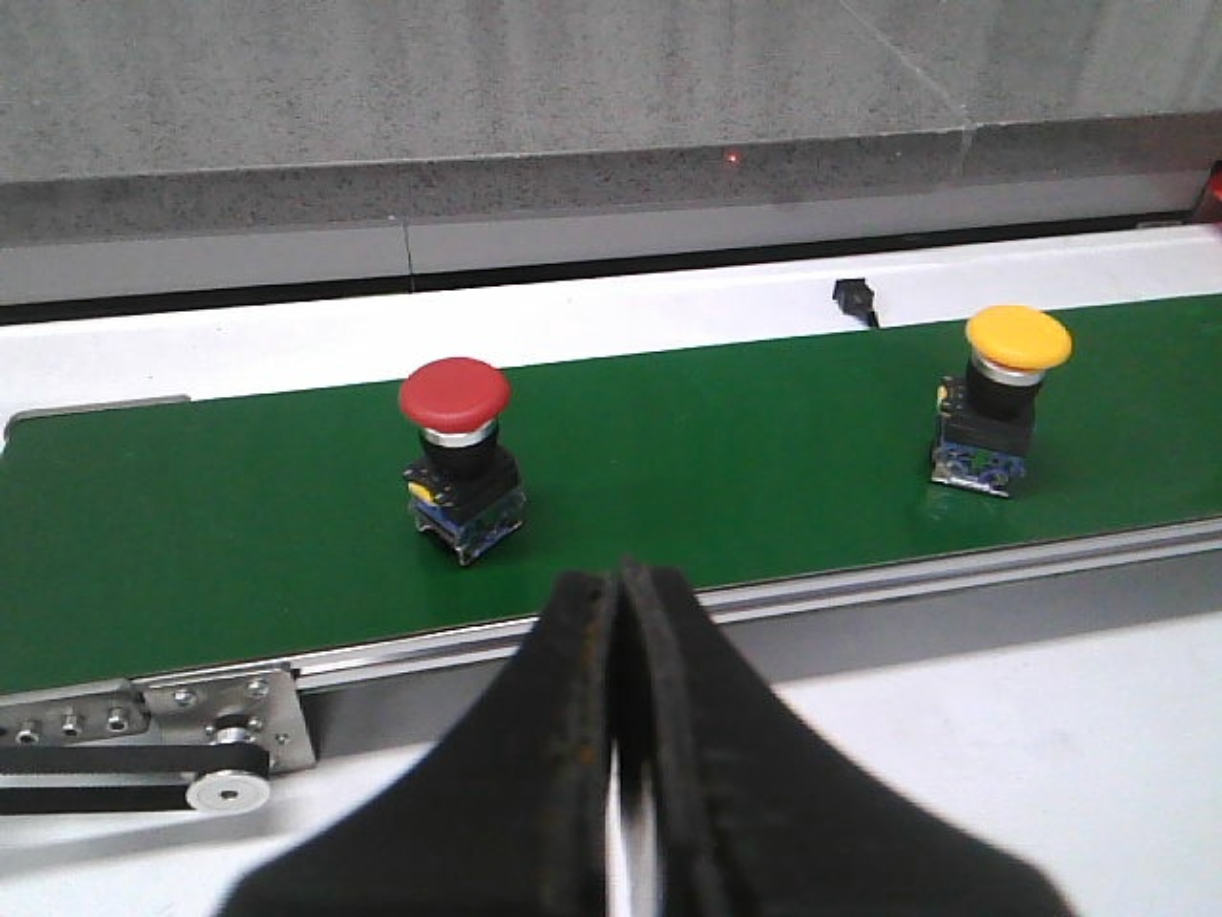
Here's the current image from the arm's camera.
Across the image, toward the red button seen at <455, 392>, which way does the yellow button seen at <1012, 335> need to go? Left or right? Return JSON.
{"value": "left"}
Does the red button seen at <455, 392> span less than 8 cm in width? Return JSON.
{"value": true}
